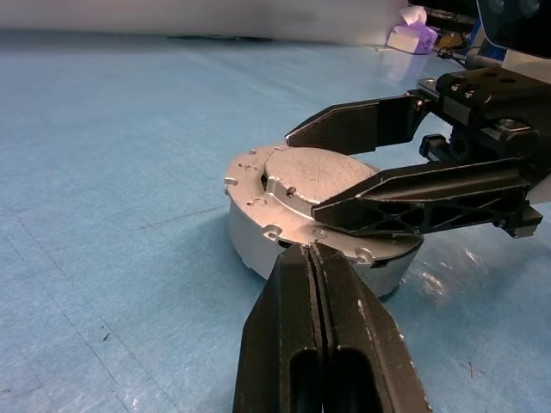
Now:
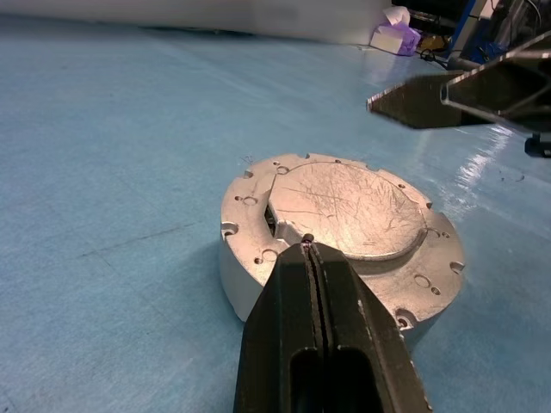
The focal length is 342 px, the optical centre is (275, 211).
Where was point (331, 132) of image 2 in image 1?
hidden
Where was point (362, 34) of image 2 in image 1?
[379, 35]
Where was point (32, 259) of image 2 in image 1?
[104, 229]
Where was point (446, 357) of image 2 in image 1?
[442, 312]
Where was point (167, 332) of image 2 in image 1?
[212, 284]
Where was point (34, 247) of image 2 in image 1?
[104, 221]
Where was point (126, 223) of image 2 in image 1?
[173, 204]
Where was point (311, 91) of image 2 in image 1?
[328, 92]
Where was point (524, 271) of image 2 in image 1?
[523, 249]
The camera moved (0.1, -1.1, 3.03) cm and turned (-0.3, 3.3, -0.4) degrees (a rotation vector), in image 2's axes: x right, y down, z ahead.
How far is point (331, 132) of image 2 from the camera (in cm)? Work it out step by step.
In image 1: hidden, so can't triangulate
Depth ≈ 32.6 cm
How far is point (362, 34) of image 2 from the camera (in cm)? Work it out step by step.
In image 1: (379, 35)
Lens distortion: small
Corrected for the turn = (379, 35) rotated by (0.3, -3.3, 0.4) degrees = (359, 36)
Parallax in x = 359 − 362 = -3 px, too small to triangulate
Depth ≈ 87.2 cm
